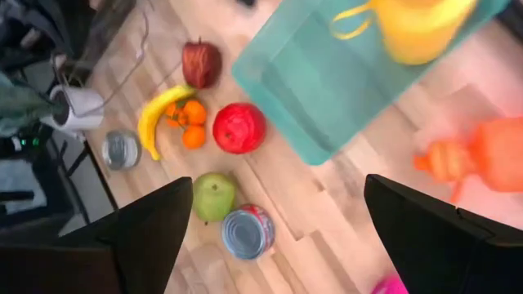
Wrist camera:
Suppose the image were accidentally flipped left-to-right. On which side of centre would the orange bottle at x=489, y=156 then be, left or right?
Left.

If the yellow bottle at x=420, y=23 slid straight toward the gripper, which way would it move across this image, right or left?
Left.

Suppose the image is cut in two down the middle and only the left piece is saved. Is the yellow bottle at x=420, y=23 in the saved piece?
No.

